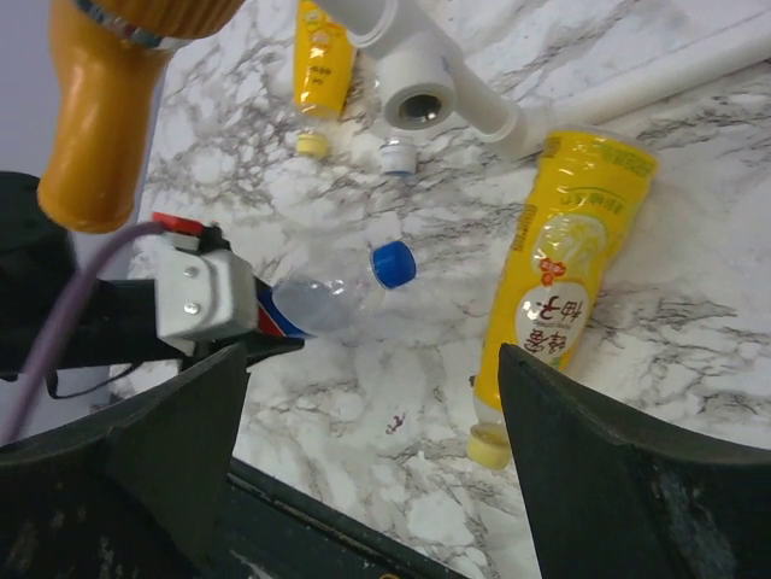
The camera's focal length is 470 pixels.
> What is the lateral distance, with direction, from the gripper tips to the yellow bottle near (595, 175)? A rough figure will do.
118 millimetres to the right
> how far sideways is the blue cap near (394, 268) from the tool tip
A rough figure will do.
10 millimetres to the right
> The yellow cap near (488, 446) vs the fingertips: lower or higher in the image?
lower
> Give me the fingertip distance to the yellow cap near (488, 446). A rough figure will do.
193 millimetres
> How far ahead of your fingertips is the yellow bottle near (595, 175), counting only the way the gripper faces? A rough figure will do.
130 millimetres
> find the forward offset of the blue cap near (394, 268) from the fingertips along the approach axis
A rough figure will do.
131 millimetres
